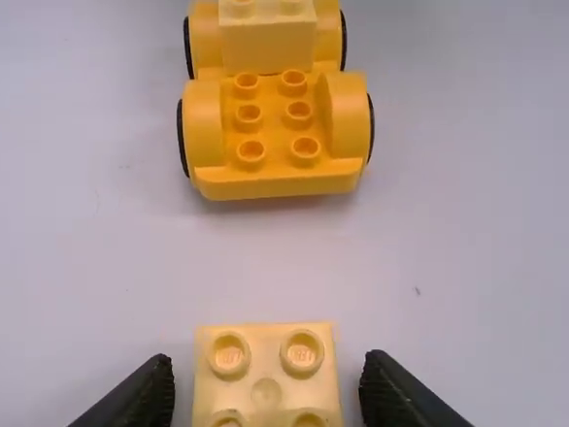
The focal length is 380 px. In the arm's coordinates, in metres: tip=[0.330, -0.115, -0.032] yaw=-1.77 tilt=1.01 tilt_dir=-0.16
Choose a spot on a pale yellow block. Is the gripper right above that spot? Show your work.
Pale yellow block: pixel (267, 393)
Spot straight below the gripper: (268, 374)
Error right in the image ≈ 0.000 m
Error up in the image ≈ -0.006 m
Image right, in the arm's axes = (cos(yaw), sin(yaw)) = (cos(-1.77), sin(-1.77)) = (-0.198, -0.980)
Image up, in the arm's axes = (-sin(yaw), cos(yaw)) = (0.980, -0.198)
Move = error right × image right + error up × image up = 0.000 × (-0.198, -0.980) + (-0.006) × (0.980, -0.198) = (-0.006, 0.001) m
New position = tip + move = (0.330, -0.115) + (-0.006, 0.001) = (0.324, -0.114) m
Distance to move = √((-0.006)² + 0.001²) = 0.006 m
Lined up (within 0.02 m)? 0.006 < 0.02, so yes
